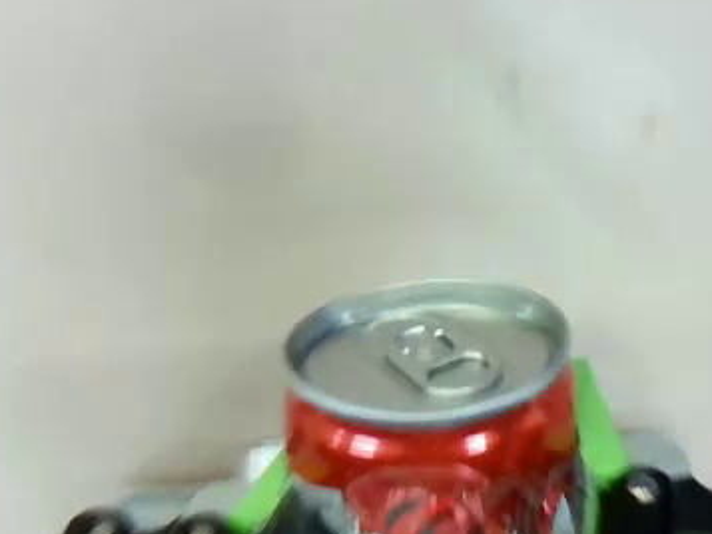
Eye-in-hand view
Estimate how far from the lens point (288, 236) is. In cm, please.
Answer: 28.0 centimeters
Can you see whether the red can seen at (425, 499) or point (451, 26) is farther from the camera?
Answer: point (451, 26)
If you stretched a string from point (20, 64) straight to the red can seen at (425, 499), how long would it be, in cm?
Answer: 22.9 centimeters
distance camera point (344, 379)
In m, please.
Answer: 0.132 meters
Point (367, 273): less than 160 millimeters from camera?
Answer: no
